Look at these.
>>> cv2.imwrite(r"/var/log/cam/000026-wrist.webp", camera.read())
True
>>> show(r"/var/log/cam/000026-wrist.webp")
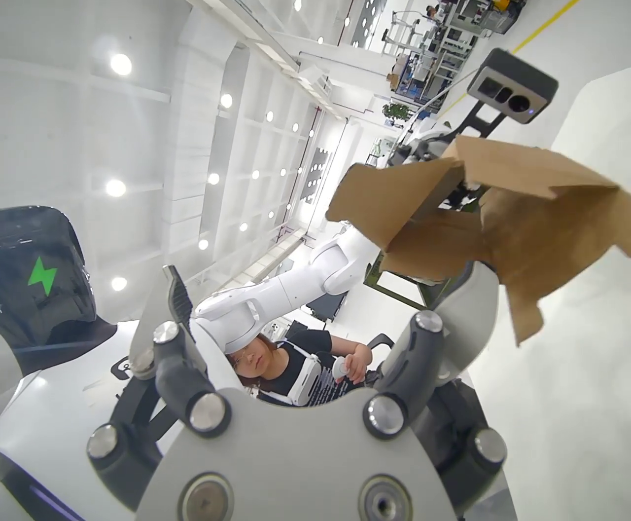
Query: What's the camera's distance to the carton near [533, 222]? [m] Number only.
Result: 0.14
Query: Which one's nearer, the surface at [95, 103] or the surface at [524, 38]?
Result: surface at [524, 38]
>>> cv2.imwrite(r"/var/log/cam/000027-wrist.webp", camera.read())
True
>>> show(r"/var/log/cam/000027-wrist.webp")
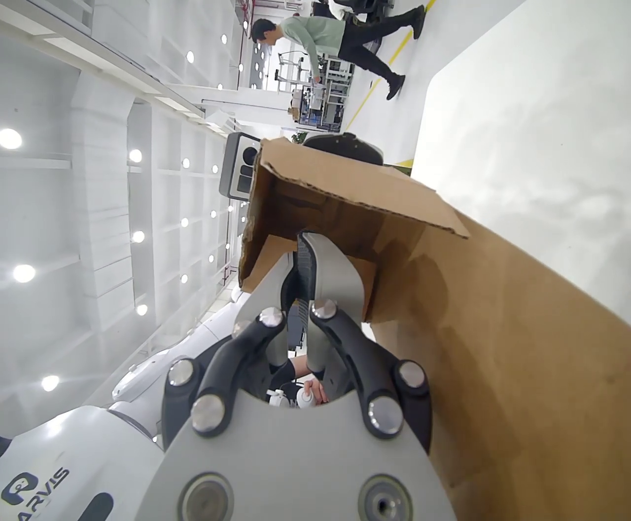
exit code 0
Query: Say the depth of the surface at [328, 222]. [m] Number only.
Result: 0.17
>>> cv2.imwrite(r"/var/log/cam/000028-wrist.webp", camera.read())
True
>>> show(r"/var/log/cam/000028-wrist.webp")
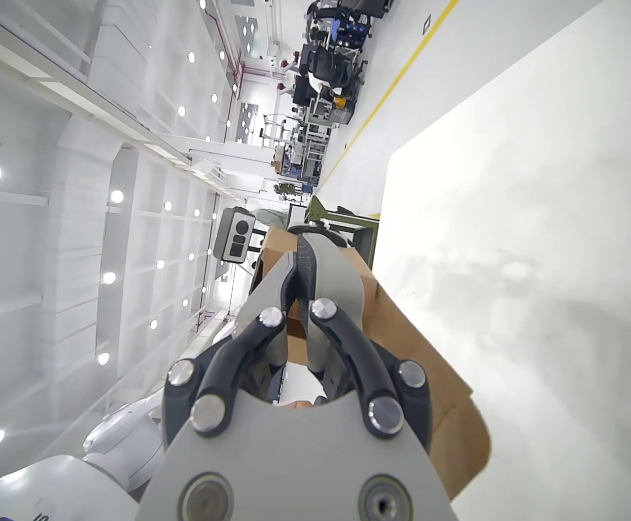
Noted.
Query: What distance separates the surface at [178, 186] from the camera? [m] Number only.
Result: 4.90
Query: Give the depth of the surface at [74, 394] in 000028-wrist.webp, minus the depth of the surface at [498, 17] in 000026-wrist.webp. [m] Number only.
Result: 1.35
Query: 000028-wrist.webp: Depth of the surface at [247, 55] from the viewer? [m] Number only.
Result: 5.34
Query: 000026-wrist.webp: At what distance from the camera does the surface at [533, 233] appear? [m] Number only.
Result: 0.14
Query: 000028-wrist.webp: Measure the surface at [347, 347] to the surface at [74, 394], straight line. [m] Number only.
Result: 5.39
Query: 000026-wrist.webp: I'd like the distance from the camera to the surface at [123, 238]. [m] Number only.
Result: 3.59
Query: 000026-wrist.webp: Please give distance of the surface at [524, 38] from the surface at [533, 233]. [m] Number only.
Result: 2.67
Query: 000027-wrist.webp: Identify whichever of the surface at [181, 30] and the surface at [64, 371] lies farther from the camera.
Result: surface at [181, 30]
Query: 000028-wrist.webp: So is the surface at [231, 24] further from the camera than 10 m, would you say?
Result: No
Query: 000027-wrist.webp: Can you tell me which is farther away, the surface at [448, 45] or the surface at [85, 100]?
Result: surface at [85, 100]
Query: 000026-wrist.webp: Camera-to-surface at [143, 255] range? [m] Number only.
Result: 3.90
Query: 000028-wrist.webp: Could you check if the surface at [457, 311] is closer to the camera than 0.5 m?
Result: Yes
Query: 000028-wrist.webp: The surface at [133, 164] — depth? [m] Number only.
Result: 3.91
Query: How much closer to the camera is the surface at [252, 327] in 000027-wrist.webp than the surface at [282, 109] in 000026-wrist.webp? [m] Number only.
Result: 4.88
